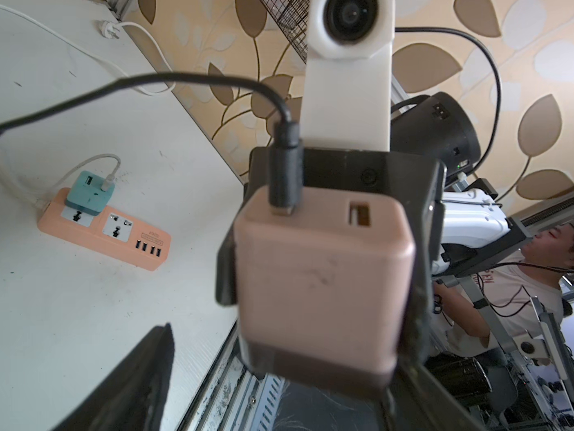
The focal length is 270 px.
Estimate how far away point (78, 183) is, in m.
0.33
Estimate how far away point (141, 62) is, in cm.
65.9
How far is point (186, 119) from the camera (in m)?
0.68
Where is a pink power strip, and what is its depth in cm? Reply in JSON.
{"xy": [105, 233], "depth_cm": 36.1}
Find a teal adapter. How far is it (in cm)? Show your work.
Pixel: (91, 195)
Edges: (82, 212), (98, 175)
Span in the image = sqrt((98 - 82)^2 + (212 - 175)^2) = 40 px
Physical span ≈ 4.8 cm
Depth = focal length * physical span / span in the image = 270 * 4.8 / 40 = 32.4 cm
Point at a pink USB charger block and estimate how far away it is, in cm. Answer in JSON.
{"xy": [321, 280], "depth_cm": 6.5}
